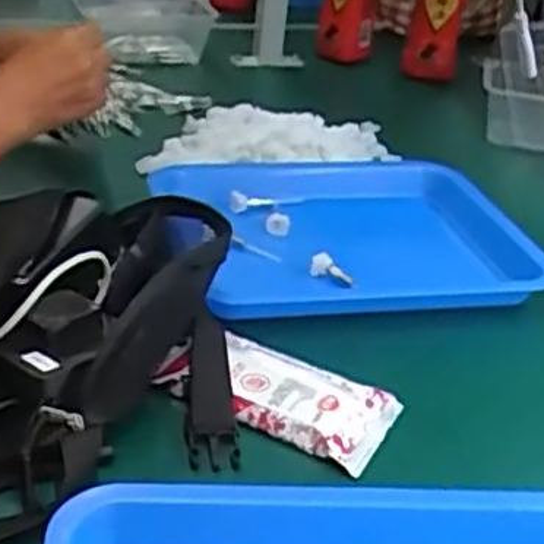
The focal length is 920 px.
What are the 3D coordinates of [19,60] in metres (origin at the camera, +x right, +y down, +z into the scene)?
(-0.197, -0.165, 0.714)

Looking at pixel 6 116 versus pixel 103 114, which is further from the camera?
pixel 103 114

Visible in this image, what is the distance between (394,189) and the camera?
2.788ft

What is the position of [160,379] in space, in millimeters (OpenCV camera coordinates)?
(-68, 66, 561)

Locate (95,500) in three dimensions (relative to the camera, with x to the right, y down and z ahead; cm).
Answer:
(-8.4, 10.9, 43.3)

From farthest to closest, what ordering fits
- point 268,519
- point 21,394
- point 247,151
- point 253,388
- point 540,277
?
point 247,151 → point 540,277 → point 253,388 → point 21,394 → point 268,519

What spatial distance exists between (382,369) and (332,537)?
0.751 feet

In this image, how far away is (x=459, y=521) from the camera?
18.47 inches

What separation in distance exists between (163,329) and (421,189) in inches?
15.37

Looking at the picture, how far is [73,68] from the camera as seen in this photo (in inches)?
28.39

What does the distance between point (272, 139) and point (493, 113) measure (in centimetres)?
27.4

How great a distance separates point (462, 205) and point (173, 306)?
411 mm

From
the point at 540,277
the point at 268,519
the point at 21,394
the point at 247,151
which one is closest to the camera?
the point at 268,519

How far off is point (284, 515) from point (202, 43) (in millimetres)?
822

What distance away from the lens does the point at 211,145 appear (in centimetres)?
85.2

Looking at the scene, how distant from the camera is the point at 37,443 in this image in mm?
474

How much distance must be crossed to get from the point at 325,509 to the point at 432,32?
81.5 centimetres

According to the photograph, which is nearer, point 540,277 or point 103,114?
point 540,277

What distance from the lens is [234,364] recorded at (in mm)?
577

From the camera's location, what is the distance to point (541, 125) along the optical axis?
103.4 centimetres

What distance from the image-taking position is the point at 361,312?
26.53 inches

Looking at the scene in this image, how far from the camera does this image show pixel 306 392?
55.3cm

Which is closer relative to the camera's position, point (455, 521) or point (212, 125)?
point (455, 521)
